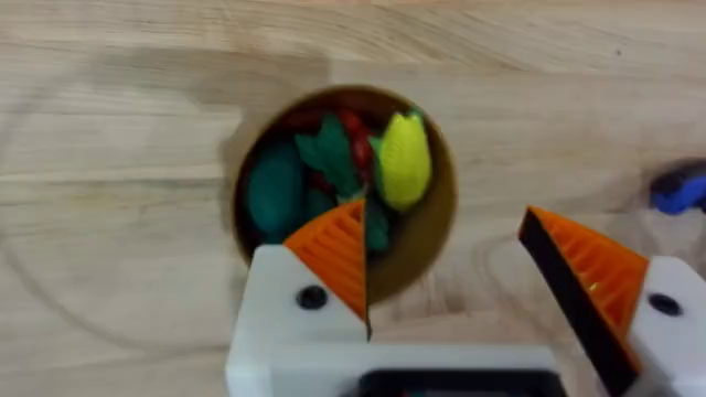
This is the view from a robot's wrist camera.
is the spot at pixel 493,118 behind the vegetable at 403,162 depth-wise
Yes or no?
Yes.
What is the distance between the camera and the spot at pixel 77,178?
27.8 cm.
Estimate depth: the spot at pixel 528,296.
40.6 cm.
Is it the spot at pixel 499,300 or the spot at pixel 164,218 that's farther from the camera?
The spot at pixel 499,300.
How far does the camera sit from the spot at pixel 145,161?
28.8 cm.
